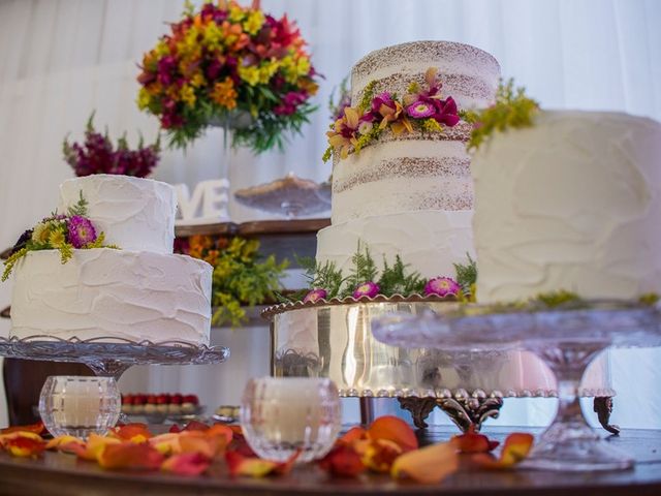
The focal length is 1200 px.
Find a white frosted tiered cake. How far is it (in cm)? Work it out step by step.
Location: (410, 167)
Endpoints: (387, 260), (445, 41)
Span in pixels = √((445 − 387)² + (260 − 41)²) = 227 px
True span ≈ 28.7 cm
Depth = focal length × true span ÷ span in pixels = 1200 × 28.7 ÷ 227 = 151.7 cm
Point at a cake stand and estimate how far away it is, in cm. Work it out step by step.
Location: (402, 364)
Endpoints: (262, 314), (612, 395)
Span in pixels = √((612 − 262)² + (395 − 314)²) = 359 px
True span ≈ 41.5 cm
Depth = focal length × true span ÷ span in pixels = 1200 × 41.5 ÷ 359 = 138.7 cm
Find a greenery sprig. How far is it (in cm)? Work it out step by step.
Location: (501, 114)
Endpoints: (467, 145), (531, 98)
Span in pixels = √((531 − 467)² + (145 − 98)²) = 79 px
True span ≈ 7.7 cm
Depth = focal length × true span ÷ span in pixels = 1200 × 7.7 ÷ 79 = 117.0 cm
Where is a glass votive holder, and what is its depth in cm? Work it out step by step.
Location: (290, 416)
Endpoints: (240, 415), (341, 419)
Span in pixels = √((341 − 240)² + (419 − 415)²) = 101 px
True span ≈ 9.1 cm
Depth = focal length × true span ÷ span in pixels = 1200 × 9.1 ÷ 101 = 108.1 cm
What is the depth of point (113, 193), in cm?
165.2
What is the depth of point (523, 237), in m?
1.12
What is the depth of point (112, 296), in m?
1.55
